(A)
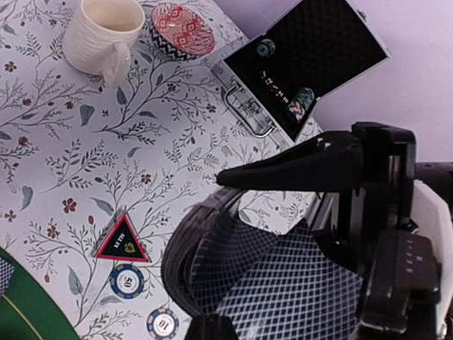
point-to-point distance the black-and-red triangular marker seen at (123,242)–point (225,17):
21.4 inches
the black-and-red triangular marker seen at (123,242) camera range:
12.4 inches
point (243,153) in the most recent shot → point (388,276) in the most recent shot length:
16.6 inches
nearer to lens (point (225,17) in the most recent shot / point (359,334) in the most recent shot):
point (359,334) in the most recent shot
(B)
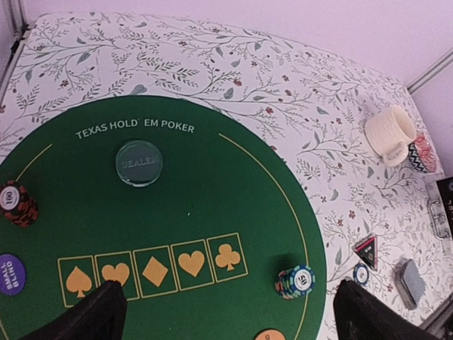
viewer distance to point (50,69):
12.5 inches
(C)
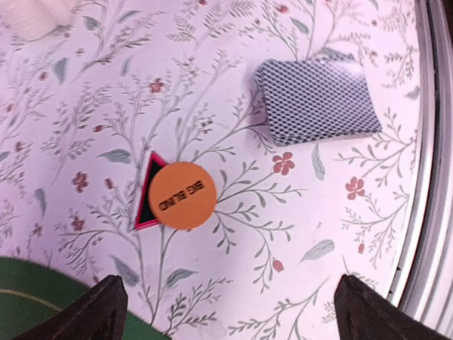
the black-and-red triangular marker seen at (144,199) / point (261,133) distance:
4.1 inches
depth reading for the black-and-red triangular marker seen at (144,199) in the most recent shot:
7.4 inches
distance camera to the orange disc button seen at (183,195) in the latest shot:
7.0 inches
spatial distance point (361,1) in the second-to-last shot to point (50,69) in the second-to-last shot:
25.5 inches
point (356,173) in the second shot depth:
17.8 inches
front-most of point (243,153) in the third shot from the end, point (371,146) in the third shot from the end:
point (371,146) in the third shot from the end
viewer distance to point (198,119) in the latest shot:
7.9 inches
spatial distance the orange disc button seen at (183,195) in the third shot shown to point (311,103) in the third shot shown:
4.4 inches
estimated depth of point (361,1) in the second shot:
17.7 inches
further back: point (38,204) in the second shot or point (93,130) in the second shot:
point (93,130) in the second shot
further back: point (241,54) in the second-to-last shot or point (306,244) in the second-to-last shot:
point (241,54) in the second-to-last shot
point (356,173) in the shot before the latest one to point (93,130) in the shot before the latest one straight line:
17.9 inches
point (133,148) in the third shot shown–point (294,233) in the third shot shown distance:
5.6 inches
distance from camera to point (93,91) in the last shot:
8.1 inches
